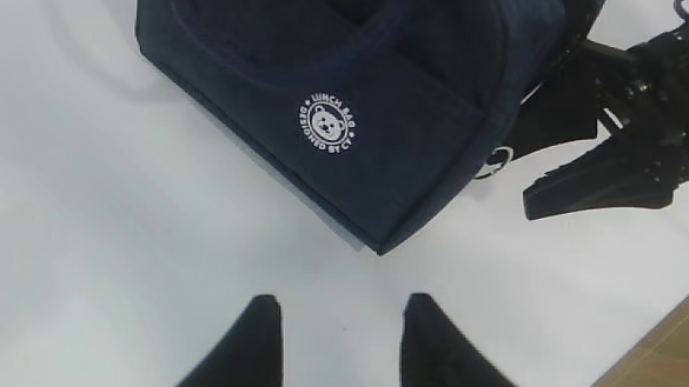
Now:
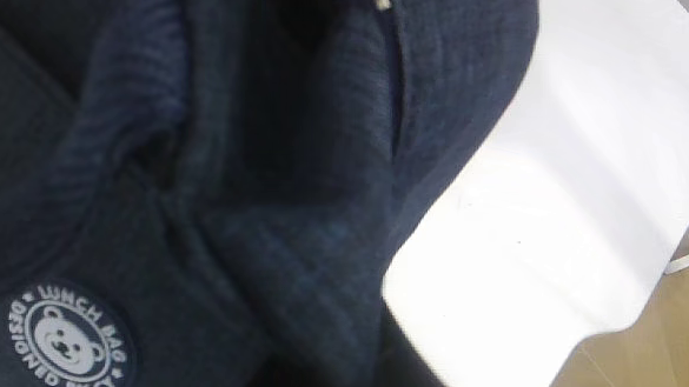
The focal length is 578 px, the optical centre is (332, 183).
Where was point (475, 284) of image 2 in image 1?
[614, 237]
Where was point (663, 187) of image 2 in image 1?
out of view
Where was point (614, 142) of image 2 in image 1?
out of view
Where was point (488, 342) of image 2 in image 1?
[623, 279]
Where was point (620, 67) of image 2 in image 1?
out of view
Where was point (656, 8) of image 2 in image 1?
out of view
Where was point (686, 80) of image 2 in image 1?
out of view
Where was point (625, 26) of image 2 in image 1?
out of view
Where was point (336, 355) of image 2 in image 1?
on the gripper
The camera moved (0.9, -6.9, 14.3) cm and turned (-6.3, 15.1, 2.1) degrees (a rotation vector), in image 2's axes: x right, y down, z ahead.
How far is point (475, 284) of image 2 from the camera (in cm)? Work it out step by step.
Same point in image 1: (614, 237)
Lens distortion: small
Corrected for the turn = (614, 237) rotated by (6.3, -15.1, -2.1) degrees = (443, 164)
Disparity in y = 164 - 284 = -120 px
Pixels from centre = 164 - 183 = -19 px
Depth = (focal length × move down - pixels from centre × move ahead) / disparity = (578 × (-6.9) - (-19) × 14.3) / (-120) = (-3988.2 - (-271.7)) / (-120) = -3716.5 / (-120) = 31.0 cm
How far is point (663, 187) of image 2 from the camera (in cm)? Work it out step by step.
Same point in image 1: out of view, so can't triangulate
Estimated depth ≈ 42.1 cm
